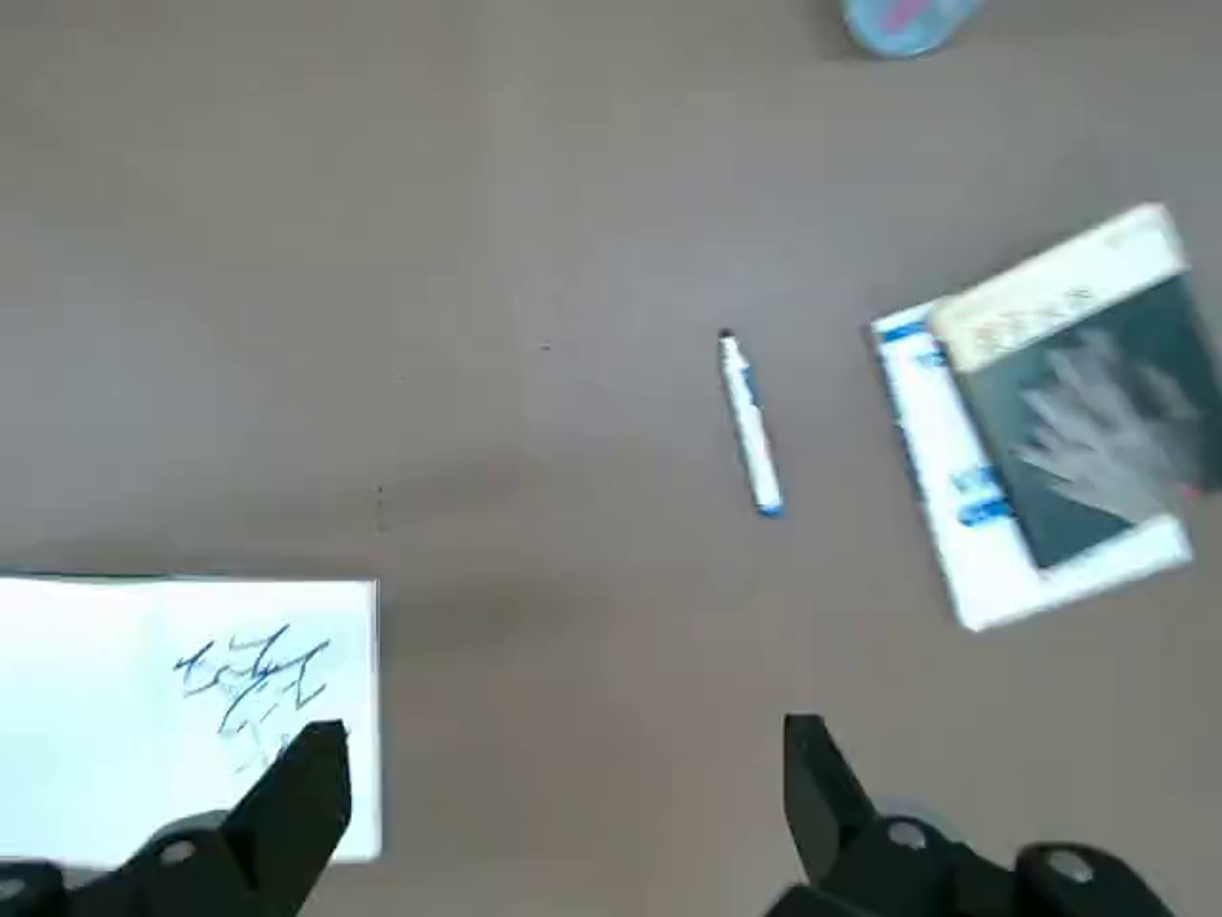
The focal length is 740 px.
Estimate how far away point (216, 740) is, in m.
0.54
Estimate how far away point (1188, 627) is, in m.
0.56
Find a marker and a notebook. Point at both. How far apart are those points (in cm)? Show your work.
Marker: at (736, 371), depth ≈ 52.6 cm
Notebook: at (155, 692), depth ≈ 53.1 cm
Gap in the image plane ≈ 47.8 cm
Depth gap = 53.1 - 52.6 = 0.5 cm
Distance = √(gap in the image plane² + depth gap²) = √(47.8² + 0.5²) = 47.8 cm
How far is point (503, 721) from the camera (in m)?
0.55
